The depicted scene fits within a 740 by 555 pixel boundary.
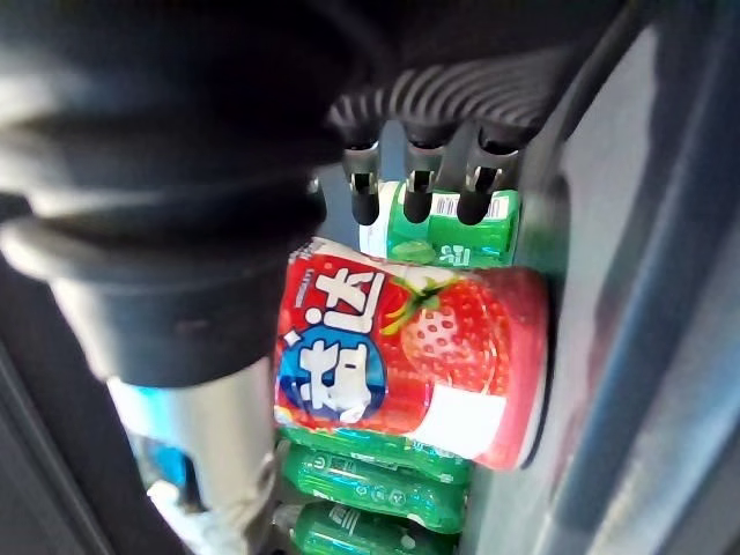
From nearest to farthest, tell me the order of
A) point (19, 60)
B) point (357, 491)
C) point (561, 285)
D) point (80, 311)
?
point (19, 60)
point (80, 311)
point (561, 285)
point (357, 491)

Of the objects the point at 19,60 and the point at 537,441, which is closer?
the point at 19,60

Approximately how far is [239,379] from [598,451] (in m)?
0.074

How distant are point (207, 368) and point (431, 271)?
7.8 cm

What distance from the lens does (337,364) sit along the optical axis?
0.113 m

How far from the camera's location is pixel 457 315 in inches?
4.26

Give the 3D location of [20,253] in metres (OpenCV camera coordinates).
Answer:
(-0.050, -0.005, 0.051)

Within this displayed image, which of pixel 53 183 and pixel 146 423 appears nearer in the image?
pixel 53 183

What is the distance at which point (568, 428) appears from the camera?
0.084m

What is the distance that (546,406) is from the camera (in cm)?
10.2

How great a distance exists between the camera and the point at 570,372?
0.281 feet

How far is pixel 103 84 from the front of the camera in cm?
3.9

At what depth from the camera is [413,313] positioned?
0.111 meters

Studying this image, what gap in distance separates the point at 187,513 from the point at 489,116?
0.364 feet

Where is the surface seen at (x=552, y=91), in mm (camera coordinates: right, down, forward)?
(41, -42, 74)

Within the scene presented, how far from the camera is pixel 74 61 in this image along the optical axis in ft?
0.122

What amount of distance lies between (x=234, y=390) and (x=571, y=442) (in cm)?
7.6

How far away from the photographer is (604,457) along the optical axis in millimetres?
70

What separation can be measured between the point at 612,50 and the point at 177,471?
12.5 centimetres

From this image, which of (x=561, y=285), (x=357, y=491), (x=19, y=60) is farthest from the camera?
(x=357, y=491)

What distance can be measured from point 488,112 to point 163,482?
0.107 metres

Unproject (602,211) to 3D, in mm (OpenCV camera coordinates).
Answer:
(52, -17, 75)

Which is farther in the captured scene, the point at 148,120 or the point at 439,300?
the point at 439,300
